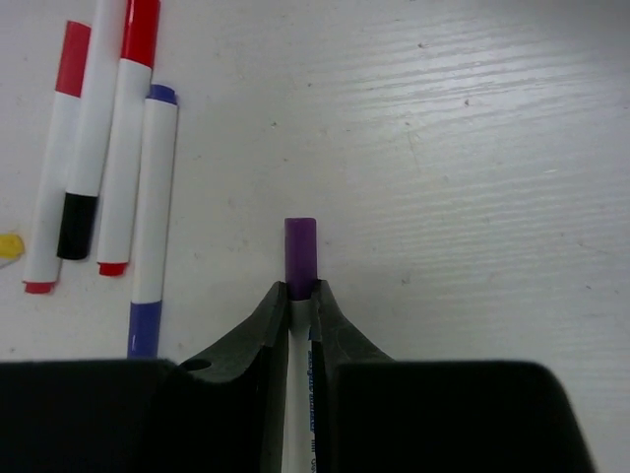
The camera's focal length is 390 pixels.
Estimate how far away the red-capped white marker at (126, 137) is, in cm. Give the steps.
Physical span ≈ 1.3 cm
Edges: (110, 135), (141, 139)
Span in pixels = √((141 − 110)² + (139 − 135)²) = 31 px
Distance from the camera = focal length × physical span ÷ span in pixels = 390 × 1.3 ÷ 31 = 16.4 cm
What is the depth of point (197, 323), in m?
0.174
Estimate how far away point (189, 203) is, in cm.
16.9
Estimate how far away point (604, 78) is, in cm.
13.8
